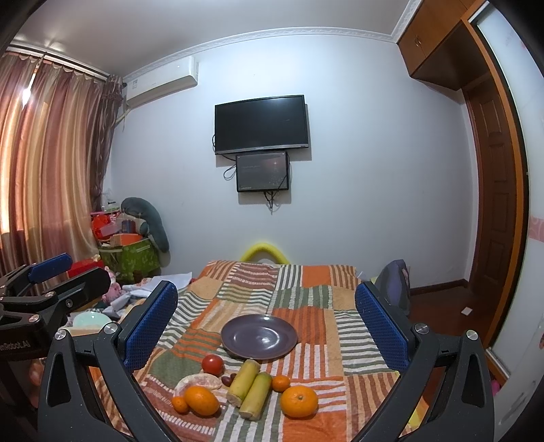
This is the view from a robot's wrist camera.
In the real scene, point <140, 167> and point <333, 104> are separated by 1.84 m, point to point.
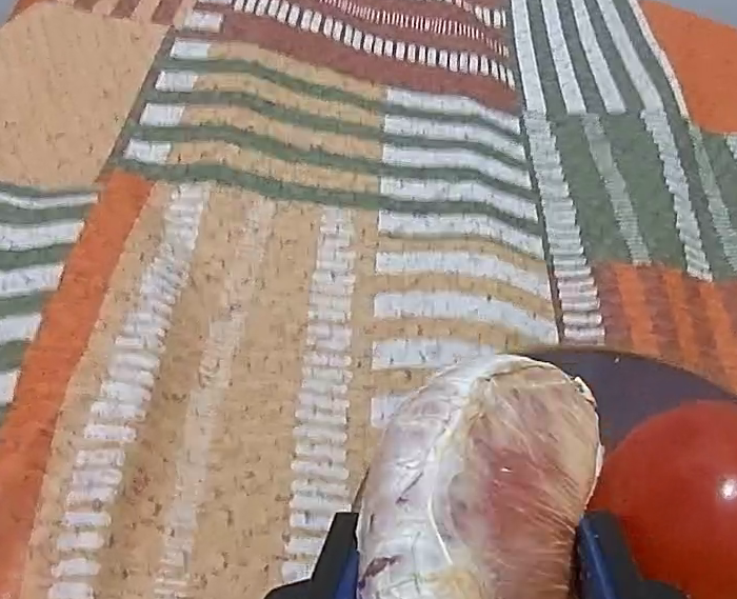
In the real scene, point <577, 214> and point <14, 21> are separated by 0.31 m, point to point.
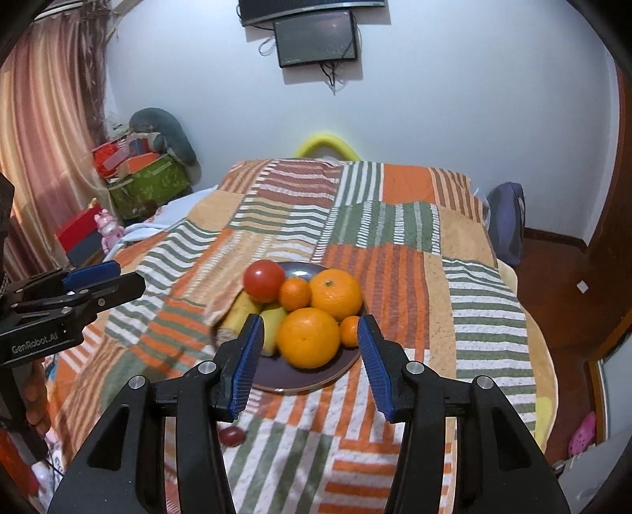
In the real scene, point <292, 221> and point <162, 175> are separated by 1.33 m, point to point.
